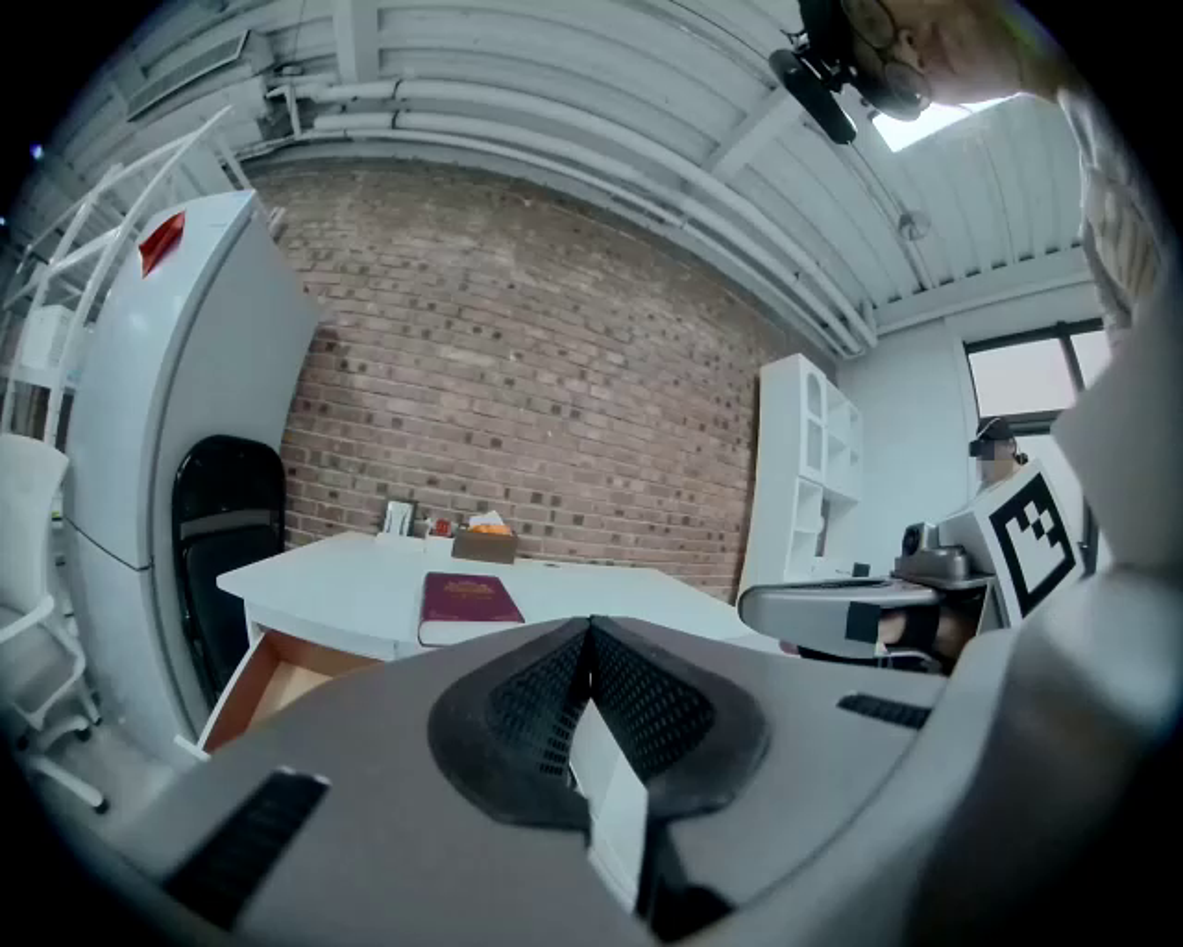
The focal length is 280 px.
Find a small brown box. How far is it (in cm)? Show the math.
Pixel: (487, 548)
Opposite edges: (453, 542), (514, 550)
Apparent size = √((514 - 453)² + (550 - 542)²) = 62 px
True size ≈ 19.4 cm
Depth = focal length · true size / apparent size = 280 · 19.4 / 62 = 87.6 cm
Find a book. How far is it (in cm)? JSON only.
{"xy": [463, 607], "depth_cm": 41.5}
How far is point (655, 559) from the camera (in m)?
1.211
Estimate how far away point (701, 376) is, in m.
1.352
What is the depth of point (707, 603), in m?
0.775
